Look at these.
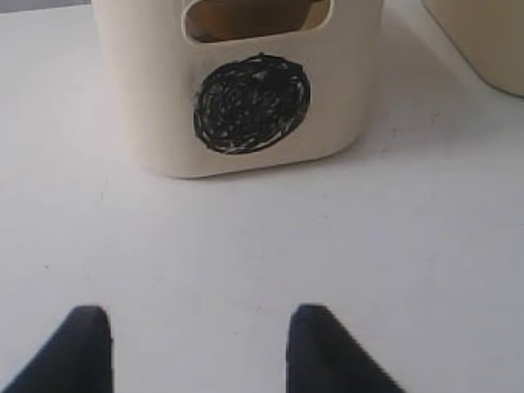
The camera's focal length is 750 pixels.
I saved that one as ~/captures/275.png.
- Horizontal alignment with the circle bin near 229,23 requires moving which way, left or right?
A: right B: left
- A
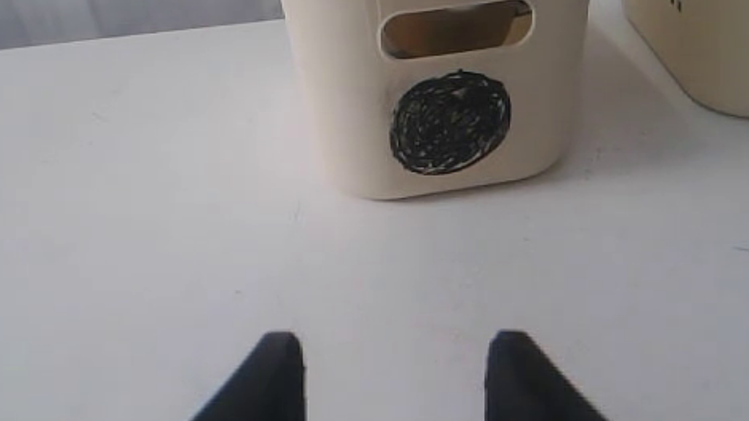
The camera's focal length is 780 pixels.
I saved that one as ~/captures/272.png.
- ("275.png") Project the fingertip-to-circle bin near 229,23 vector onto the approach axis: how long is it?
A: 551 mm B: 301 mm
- B
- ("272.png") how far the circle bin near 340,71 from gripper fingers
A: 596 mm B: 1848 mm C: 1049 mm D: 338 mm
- D
